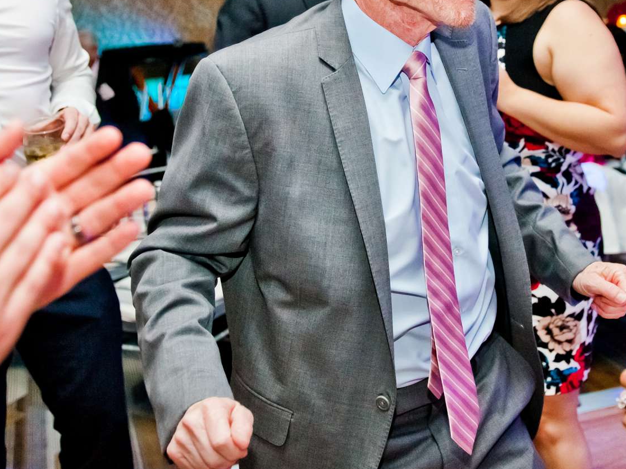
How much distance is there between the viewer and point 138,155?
0.86m

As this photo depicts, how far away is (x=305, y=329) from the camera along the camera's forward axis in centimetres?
149

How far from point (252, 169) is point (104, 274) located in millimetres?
1152

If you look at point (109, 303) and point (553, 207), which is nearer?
point (553, 207)

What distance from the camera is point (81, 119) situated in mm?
2423

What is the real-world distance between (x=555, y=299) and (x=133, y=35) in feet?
13.9

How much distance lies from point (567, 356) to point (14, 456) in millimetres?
1965

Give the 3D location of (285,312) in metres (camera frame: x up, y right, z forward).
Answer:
(-0.12, -0.04, 1.50)

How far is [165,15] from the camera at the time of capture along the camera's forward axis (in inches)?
235

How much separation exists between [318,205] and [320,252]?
0.23 ft

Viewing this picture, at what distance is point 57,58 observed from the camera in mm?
2792

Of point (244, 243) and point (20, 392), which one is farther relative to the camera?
point (20, 392)

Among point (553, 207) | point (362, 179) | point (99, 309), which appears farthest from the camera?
point (99, 309)

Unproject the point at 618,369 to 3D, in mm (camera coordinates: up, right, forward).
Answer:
(-498, 1126, 3592)

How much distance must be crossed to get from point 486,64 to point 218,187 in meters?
0.57

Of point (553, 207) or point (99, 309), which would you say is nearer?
point (553, 207)

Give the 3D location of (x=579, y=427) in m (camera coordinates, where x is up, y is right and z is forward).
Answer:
(-0.46, 0.64, 2.36)

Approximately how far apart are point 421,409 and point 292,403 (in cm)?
21

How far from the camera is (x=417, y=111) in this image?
5.10 ft

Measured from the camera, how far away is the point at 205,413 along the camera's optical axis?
1.31 m

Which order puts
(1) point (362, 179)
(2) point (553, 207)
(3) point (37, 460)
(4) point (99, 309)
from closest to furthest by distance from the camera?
(1) point (362, 179) < (2) point (553, 207) < (4) point (99, 309) < (3) point (37, 460)

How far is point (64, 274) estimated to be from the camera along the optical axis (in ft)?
2.64

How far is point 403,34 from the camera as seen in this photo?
159 cm
